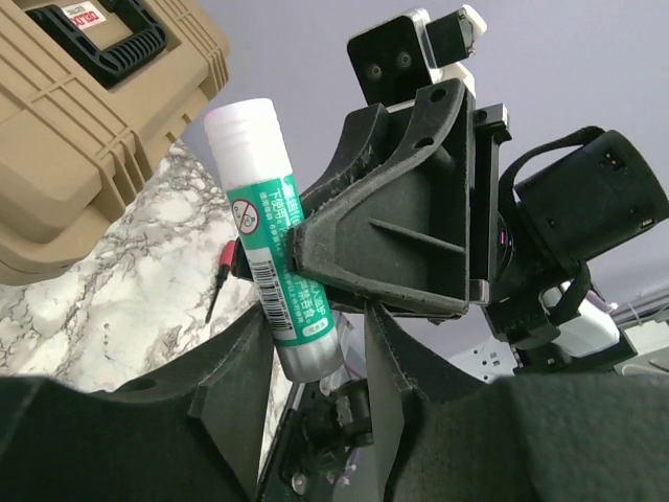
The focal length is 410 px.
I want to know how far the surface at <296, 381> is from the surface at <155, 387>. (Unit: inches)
approx. 2.2 inches
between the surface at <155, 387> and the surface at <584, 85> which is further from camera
the surface at <584, 85>
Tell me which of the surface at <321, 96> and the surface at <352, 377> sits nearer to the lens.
the surface at <321, 96>
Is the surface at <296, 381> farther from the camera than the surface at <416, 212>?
nope
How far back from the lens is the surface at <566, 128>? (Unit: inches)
approx. 25.2 inches
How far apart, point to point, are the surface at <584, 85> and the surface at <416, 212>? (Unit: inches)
approx. 23.9 inches
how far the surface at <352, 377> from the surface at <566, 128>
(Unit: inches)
approx. 23.3 inches
